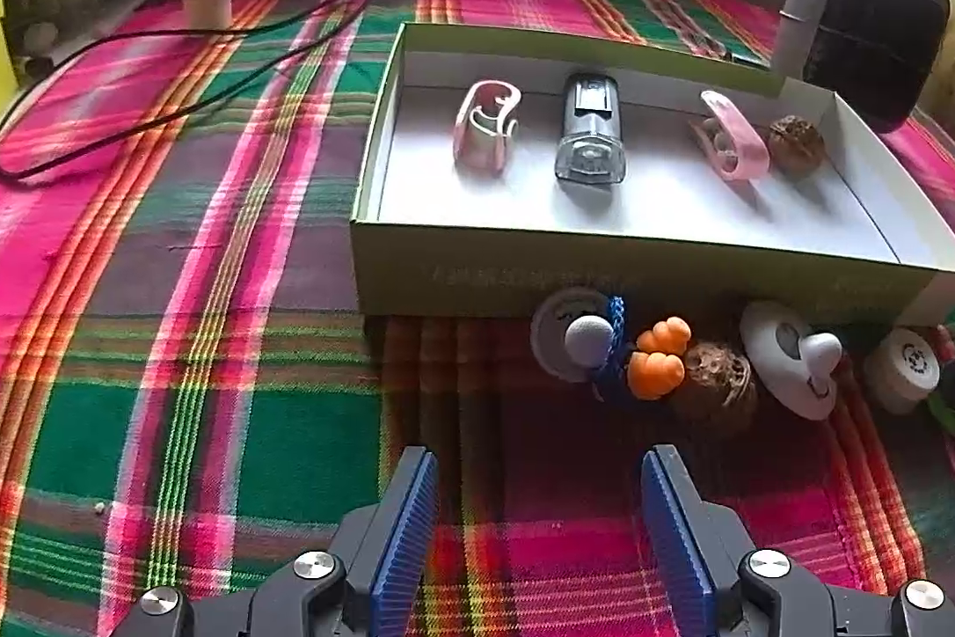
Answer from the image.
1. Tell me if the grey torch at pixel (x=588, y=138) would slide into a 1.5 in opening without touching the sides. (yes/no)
Yes
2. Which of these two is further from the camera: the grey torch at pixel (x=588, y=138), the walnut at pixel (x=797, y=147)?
The walnut
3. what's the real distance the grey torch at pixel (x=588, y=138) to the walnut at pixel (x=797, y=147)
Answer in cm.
11.4 cm
